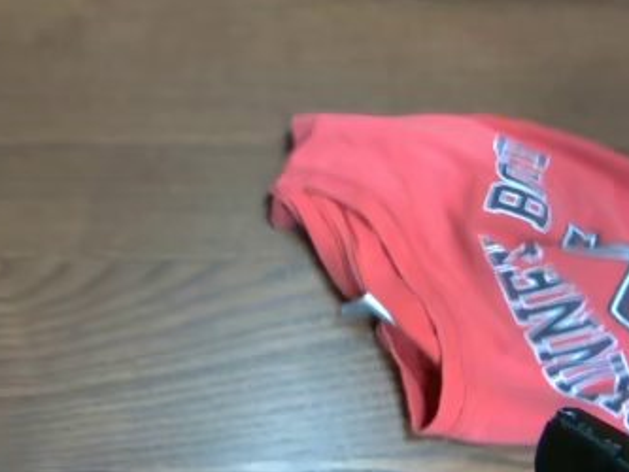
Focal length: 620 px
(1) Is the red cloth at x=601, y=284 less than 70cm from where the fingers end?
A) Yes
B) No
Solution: A) Yes
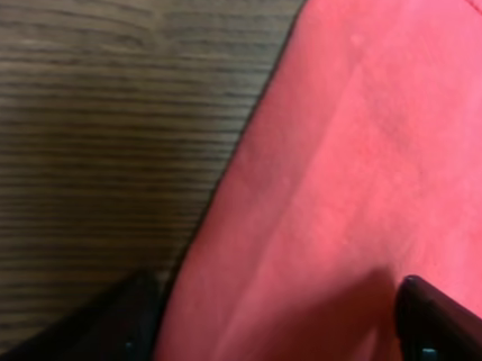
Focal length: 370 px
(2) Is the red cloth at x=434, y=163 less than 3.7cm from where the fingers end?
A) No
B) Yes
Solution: A) No
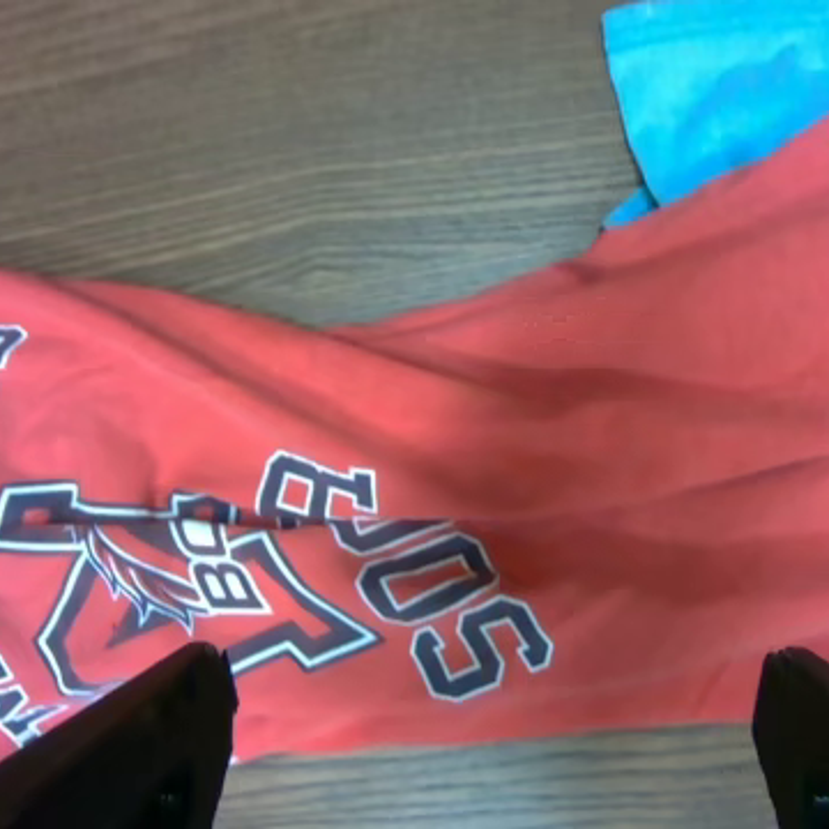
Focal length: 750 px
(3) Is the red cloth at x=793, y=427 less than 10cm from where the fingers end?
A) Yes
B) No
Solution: B) No
